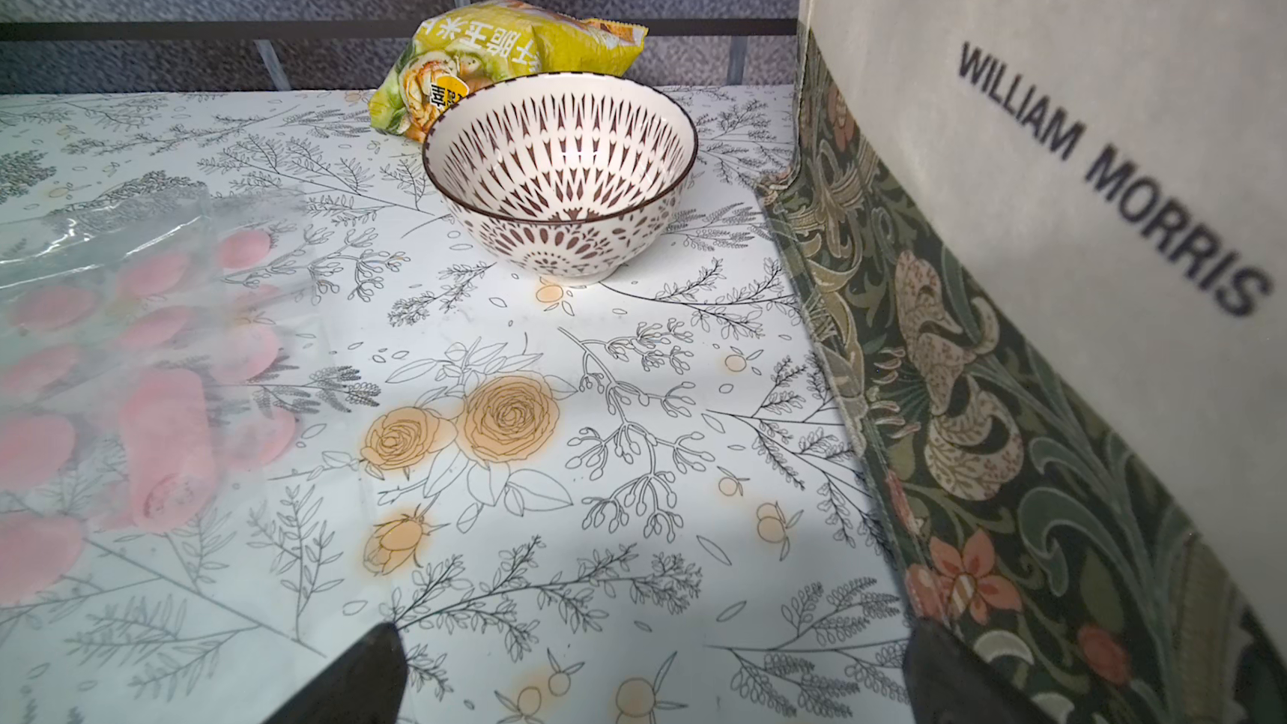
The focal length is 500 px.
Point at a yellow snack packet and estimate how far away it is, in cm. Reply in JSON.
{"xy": [485, 43], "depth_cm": 28.9}
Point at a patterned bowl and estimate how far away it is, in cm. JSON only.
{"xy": [560, 159], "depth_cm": 26.4}
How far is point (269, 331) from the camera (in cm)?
22.7
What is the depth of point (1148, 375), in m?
0.094
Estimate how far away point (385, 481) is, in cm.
18.5
